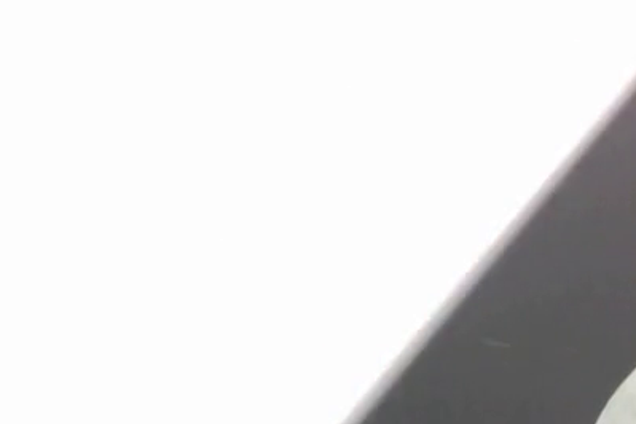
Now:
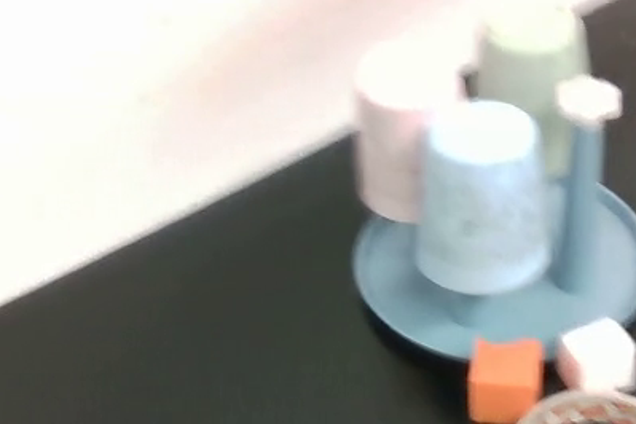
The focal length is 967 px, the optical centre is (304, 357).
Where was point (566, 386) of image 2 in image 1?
out of view
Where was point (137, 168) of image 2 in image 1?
out of view
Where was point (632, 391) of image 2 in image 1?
out of view
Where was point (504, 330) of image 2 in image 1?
out of view
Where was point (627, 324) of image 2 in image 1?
out of view
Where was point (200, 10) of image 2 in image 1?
out of view
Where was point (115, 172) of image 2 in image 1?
out of view
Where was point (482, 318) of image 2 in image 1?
out of view
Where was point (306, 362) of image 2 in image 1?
out of view
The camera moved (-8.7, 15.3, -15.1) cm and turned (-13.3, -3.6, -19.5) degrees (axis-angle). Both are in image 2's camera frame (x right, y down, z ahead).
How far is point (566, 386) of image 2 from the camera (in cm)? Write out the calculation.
In image 1: out of view, so can't triangulate
Estimated depth ~ 57.2 cm
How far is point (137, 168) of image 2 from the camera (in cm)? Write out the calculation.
In image 1: out of view, so can't triangulate
Estimated depth ~ 67.2 cm
